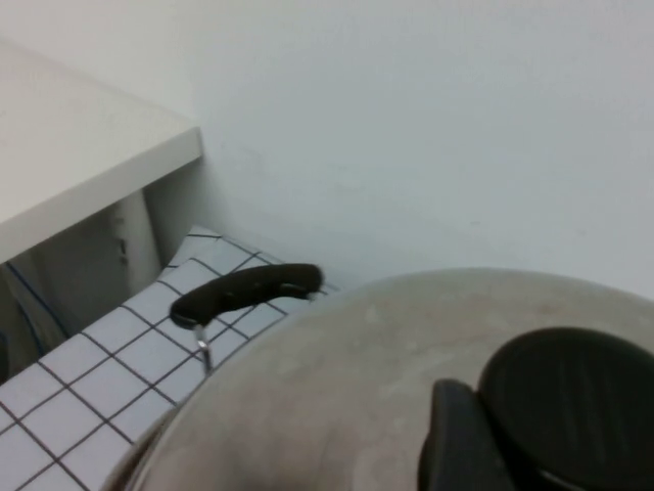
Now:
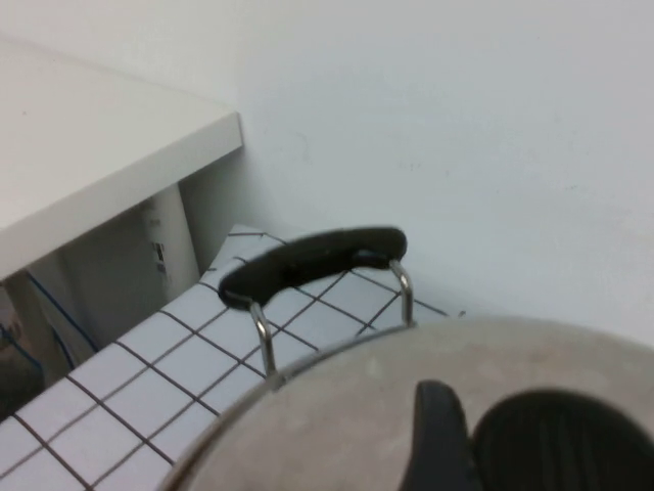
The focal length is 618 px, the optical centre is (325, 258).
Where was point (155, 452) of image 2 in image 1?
[115, 431]
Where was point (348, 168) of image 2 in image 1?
[294, 185]
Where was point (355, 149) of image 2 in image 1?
[300, 170]
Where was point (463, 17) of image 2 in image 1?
[389, 74]
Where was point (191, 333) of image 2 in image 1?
[149, 328]
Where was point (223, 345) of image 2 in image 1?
[177, 339]
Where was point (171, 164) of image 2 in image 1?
[135, 172]
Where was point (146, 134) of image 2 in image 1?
[114, 143]
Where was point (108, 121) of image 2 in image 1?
[79, 128]
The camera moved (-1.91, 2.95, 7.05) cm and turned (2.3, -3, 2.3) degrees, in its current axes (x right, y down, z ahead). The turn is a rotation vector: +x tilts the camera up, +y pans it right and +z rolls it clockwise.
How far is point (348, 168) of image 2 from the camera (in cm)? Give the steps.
Match in image 1: (294, 185)
Lens distortion: small
Corrected for the turn = (294, 185) rotated by (-2.3, 3, -2.3) degrees = (324, 211)
Shift in y = 211 - 168 = 43 px
Pixels from centre = 211 - 258 = -47 px
Depth = (focal length * move down - pixels from centre * move ahead) / shift = (618 * 2.95 - (-47) * 7.05) / 43 = (1823.1 - (-331.35)) / 43 = 2154.45 / 43 = 50.1 cm
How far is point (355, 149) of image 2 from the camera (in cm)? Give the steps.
Match in image 1: (300, 170)
Lens distortion: small
Corrected for the turn = (300, 170) rotated by (-2.3, 3, -2.3) degrees = (329, 196)
Shift in y = 196 - 149 = 47 px
Pixels from centre = 196 - 258 = -62 px
Depth = (focal length * move down - pixels from centre * move ahead) / shift = (618 * 2.95 - (-62) * 7.05) / 47 = (1823.1 - (-437.1)) / 47 = 2260.2 / 47 = 48.1 cm
